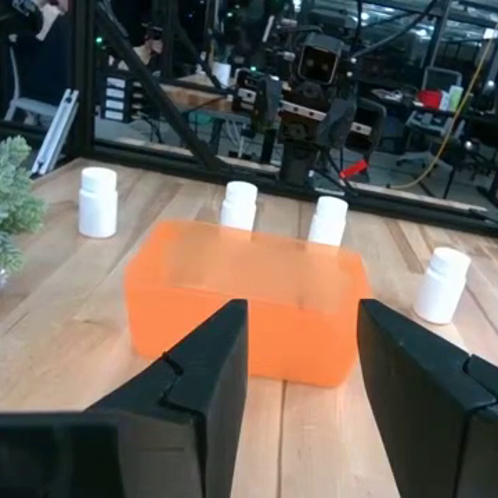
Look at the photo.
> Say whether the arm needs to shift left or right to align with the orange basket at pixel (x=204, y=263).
Left, I think.
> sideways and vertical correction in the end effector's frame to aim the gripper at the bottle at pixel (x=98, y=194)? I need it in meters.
The alignment correction needed for the bottle at pixel (x=98, y=194) in the gripper's own frame is 0.195 metres to the left and 0.060 metres down.
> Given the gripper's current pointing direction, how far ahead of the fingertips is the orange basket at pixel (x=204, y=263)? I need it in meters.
0.290 metres or so.
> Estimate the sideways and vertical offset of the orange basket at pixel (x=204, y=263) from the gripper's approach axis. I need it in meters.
Move 0.071 metres to the left and 0.104 metres down.
